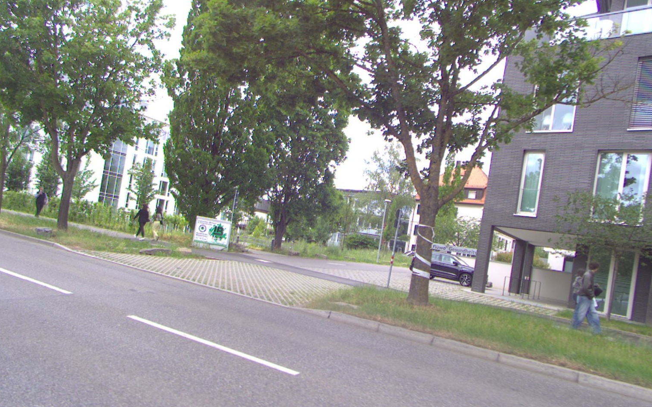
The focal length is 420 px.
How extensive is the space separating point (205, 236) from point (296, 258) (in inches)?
226

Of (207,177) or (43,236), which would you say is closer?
(43,236)

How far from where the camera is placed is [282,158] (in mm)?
31181

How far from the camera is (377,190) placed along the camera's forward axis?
55.5 metres

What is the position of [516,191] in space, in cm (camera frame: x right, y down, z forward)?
(810, -48, 1811)

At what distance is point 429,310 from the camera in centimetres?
860

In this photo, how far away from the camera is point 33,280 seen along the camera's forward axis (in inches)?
306

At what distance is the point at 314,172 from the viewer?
25.7 meters

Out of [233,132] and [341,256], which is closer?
[233,132]

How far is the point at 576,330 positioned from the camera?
10.6 m

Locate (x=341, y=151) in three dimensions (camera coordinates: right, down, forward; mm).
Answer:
(961, -3159, 27169)

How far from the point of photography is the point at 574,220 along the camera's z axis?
13.7m

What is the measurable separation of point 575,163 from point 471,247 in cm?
1436

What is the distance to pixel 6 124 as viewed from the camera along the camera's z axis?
21.4 meters

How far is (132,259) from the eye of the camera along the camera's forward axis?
42.4 feet

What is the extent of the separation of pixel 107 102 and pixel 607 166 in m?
21.2

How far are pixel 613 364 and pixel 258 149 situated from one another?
822 inches

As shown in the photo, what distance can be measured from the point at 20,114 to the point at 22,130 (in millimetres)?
750

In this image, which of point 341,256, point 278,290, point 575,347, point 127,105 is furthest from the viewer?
point 341,256

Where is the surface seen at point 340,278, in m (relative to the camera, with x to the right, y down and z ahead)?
(0.56, 2.88, 16.71)

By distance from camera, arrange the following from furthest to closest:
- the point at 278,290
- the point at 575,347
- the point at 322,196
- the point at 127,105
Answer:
the point at 322,196 > the point at 127,105 > the point at 278,290 > the point at 575,347

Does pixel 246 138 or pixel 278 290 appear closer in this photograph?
pixel 278 290

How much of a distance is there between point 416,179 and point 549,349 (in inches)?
171
